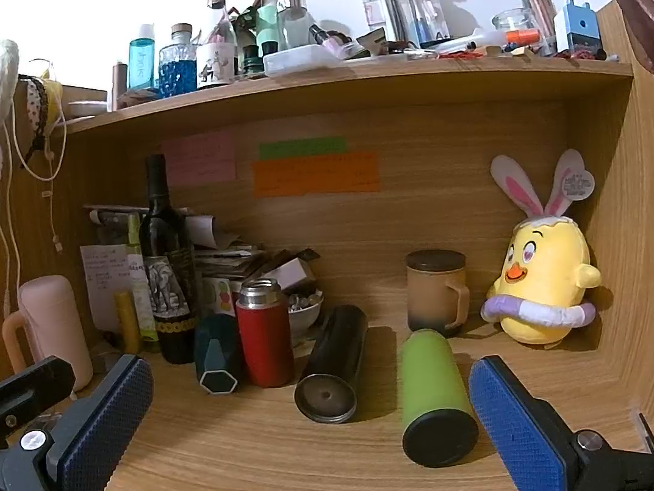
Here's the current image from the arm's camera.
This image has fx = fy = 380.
- Give your best guess for how wide the red flask @ (x=260, y=310) is. (in mm)
- Approx. 59 millimeters
- Please tell me whether the tall green cup @ (x=440, y=425) or the wine bottle @ (x=165, y=247) is farther from the camera.
- The wine bottle
- Tell me how far it is between the tall green cup @ (x=440, y=425) and the red flask @ (x=260, y=310). (in mm)
- Approx. 229 millimeters
